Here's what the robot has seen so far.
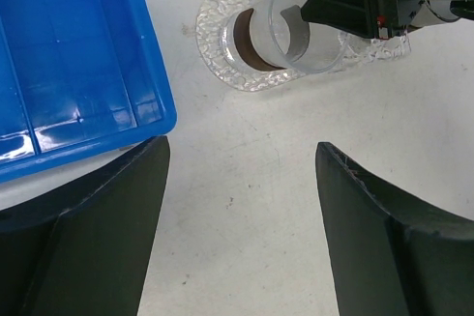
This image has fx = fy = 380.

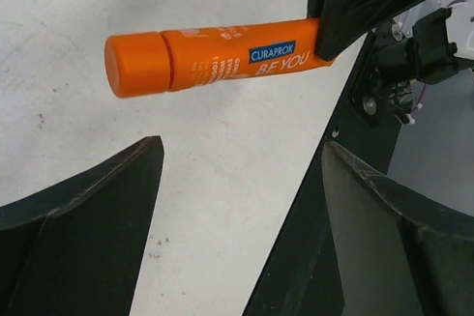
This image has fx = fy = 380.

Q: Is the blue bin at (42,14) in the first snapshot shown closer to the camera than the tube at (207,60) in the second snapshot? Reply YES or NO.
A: NO
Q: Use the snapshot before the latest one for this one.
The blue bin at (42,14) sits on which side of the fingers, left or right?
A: left
